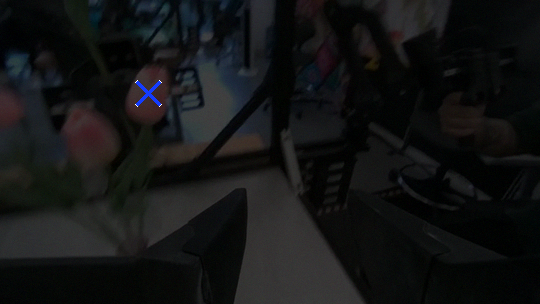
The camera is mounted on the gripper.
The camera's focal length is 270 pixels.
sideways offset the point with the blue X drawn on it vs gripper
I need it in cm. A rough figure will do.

Left: 12 cm.

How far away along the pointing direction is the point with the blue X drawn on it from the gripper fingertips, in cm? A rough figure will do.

14 cm.

